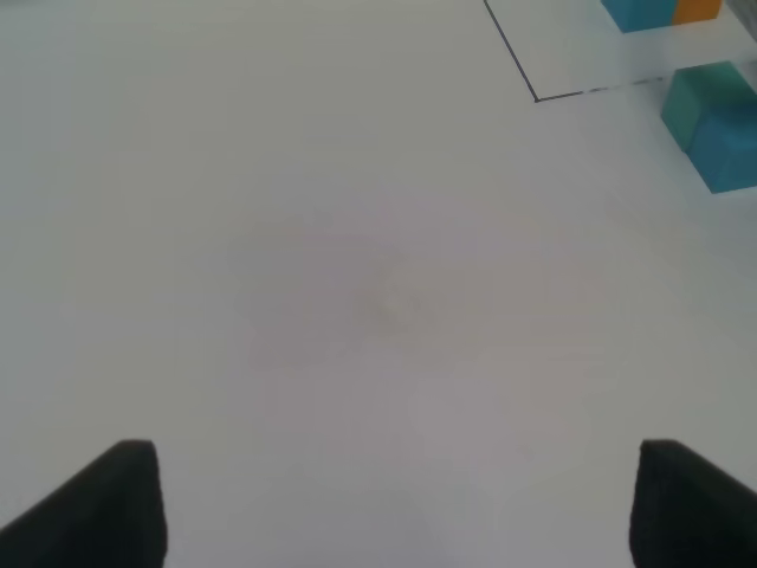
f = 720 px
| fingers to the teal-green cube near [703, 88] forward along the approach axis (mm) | 387 |
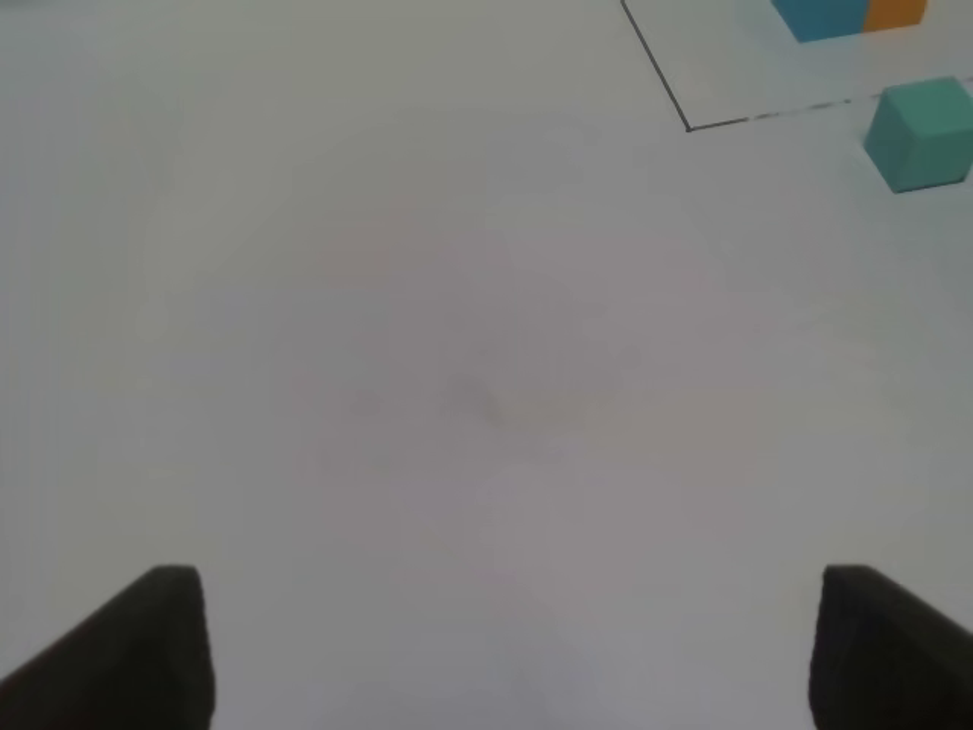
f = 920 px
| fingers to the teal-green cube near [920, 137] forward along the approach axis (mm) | 371 |
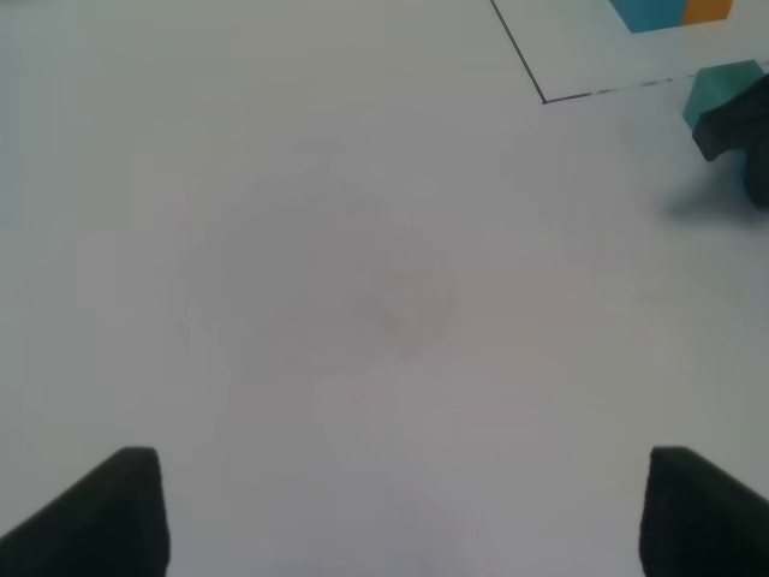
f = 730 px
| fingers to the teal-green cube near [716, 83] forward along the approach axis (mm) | 392 |
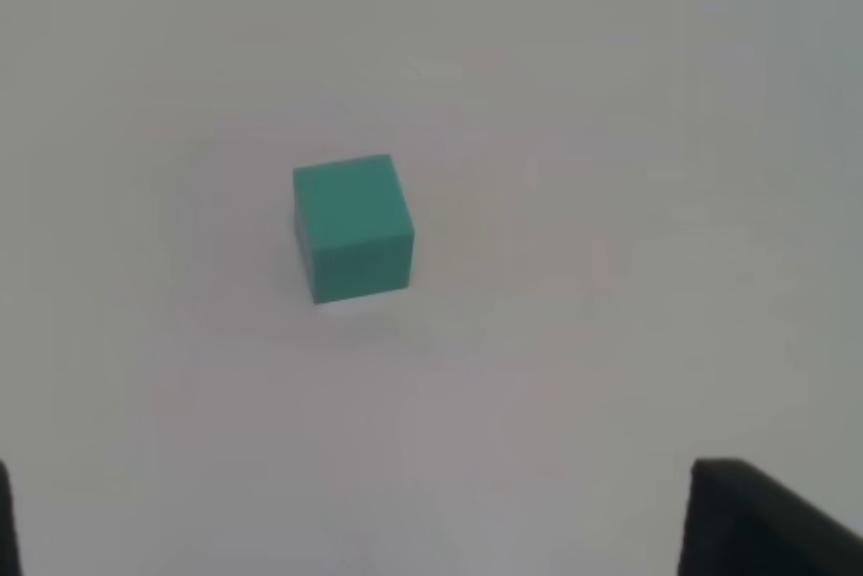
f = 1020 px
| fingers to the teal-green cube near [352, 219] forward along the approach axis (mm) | 255 |
